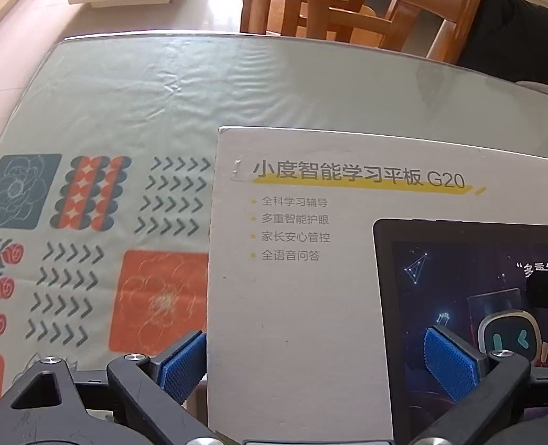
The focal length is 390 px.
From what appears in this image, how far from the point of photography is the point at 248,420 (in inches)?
4.73

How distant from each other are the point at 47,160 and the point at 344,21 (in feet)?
1.84

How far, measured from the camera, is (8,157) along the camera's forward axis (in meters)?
0.41

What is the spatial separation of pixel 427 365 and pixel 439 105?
18.29 inches

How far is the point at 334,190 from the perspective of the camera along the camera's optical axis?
6.39 inches

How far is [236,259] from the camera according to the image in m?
0.15

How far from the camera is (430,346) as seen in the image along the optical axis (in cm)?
13.0

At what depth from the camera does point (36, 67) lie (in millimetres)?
1561

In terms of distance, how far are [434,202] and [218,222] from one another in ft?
0.31

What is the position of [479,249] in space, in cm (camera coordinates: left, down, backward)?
(-9.1, 1.2, -15.7)

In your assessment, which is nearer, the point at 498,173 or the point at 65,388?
the point at 65,388

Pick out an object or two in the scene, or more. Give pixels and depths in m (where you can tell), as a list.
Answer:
- glass-topped table (116, 122)
- large flat white tablet box (367, 238): 0.155 m

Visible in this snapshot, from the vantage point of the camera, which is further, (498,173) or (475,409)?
(498,173)

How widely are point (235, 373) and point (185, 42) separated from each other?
51.9cm

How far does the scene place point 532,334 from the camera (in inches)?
5.60

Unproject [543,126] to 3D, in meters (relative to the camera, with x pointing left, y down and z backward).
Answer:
(-0.436, -0.166, -0.516)

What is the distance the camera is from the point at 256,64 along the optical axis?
1.656ft
